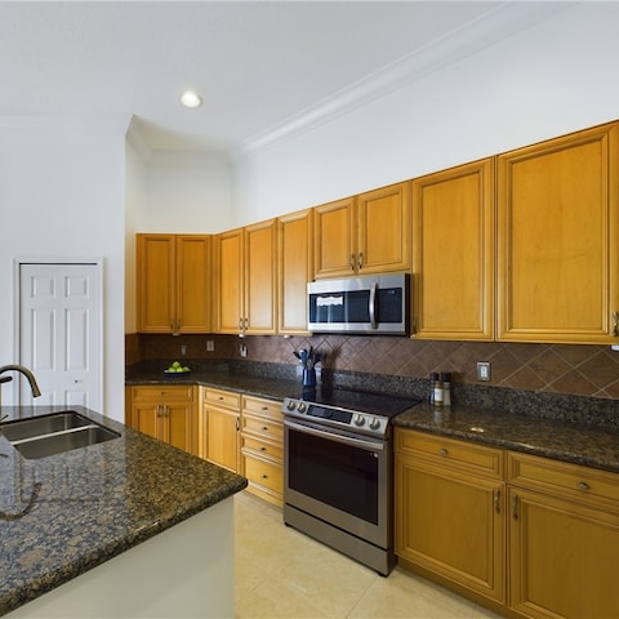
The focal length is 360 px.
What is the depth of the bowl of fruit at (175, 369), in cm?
375.2
